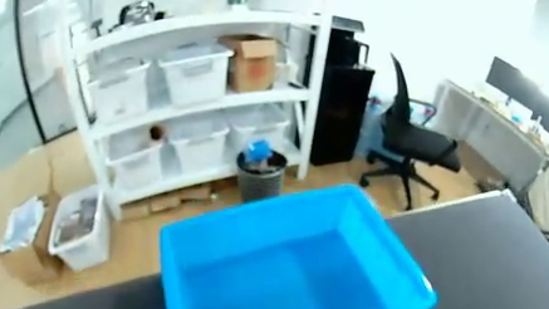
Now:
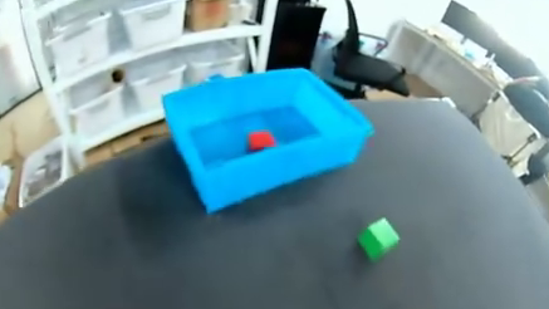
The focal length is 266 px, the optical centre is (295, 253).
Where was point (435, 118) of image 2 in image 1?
[498, 225]
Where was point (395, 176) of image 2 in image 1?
out of view
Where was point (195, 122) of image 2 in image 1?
[210, 256]
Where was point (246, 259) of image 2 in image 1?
out of view
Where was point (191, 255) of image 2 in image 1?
out of view
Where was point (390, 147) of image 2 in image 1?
[450, 287]
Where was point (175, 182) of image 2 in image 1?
out of view
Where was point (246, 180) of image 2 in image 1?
out of view
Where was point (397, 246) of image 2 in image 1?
out of view
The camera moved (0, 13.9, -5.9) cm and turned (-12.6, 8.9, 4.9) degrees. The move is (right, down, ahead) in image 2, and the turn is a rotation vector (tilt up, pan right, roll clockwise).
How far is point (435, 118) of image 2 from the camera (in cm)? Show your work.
Same point in image 1: (498, 225)
Lens distortion: too large to triangulate
Estimated depth ≈ 52.0 cm
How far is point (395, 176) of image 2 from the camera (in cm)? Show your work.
Same point in image 1: out of view, so can't triangulate
Estimated depth ≈ 37.7 cm
